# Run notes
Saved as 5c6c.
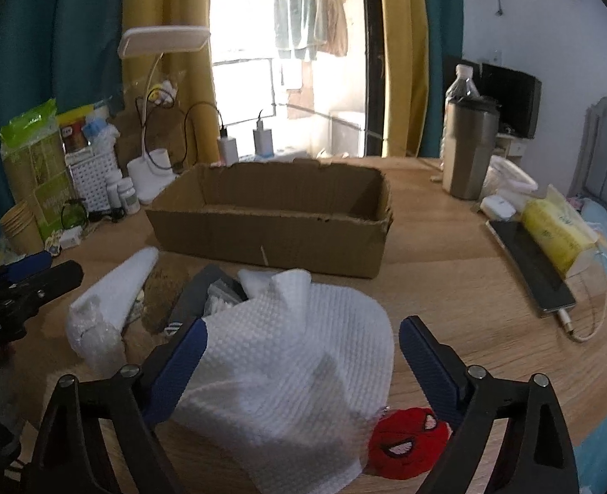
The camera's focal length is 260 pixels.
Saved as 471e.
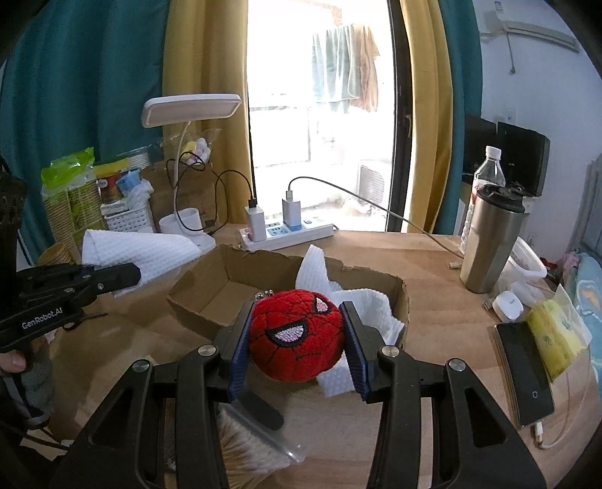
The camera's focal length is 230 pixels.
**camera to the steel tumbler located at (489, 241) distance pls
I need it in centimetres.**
25

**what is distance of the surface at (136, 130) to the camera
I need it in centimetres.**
49

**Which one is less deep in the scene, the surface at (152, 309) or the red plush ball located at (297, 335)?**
red plush ball located at (297, 335)

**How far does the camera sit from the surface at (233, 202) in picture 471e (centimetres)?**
60

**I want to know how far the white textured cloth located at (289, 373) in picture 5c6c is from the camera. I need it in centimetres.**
13

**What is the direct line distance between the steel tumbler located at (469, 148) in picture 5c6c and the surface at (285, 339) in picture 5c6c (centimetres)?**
37

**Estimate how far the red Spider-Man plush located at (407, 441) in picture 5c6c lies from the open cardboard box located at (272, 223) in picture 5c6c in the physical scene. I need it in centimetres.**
19

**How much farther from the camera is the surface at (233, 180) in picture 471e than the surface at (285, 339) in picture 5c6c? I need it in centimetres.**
44

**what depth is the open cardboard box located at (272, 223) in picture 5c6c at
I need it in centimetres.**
22

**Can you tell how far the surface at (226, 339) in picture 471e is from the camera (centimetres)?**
9

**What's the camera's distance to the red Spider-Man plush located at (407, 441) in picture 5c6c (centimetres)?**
10

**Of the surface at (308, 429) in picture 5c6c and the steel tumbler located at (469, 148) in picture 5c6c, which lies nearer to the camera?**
surface at (308, 429) in picture 5c6c

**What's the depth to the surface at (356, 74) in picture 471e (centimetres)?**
125

